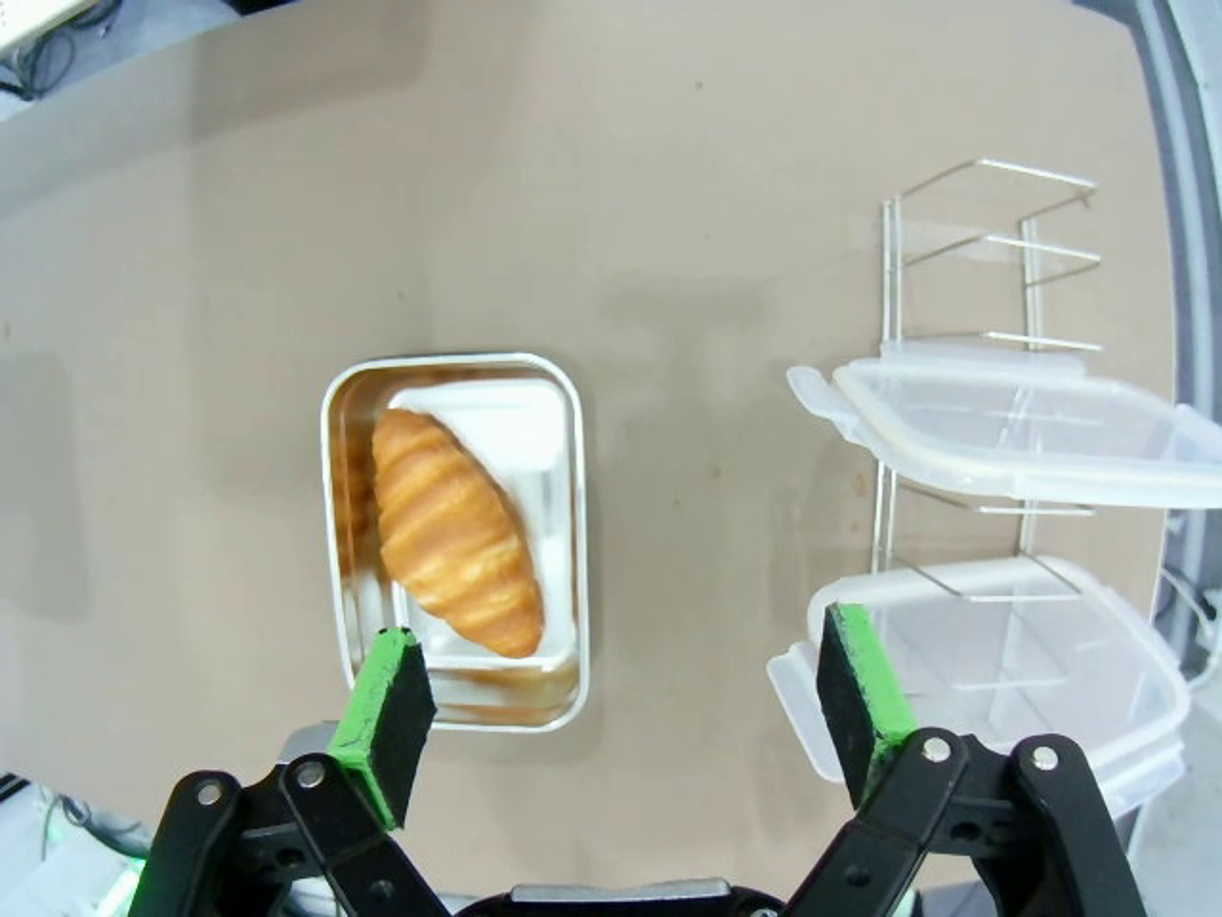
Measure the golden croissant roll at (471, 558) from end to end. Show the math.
Real span ~ 13.0 cm
Edge pixels: (372, 452), (541, 633)
Apparent span = sqrt((541 - 372)**2 + (633 - 452)**2) = 248 px
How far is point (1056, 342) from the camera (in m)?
0.336
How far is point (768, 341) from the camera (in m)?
0.350
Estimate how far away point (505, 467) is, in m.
0.367
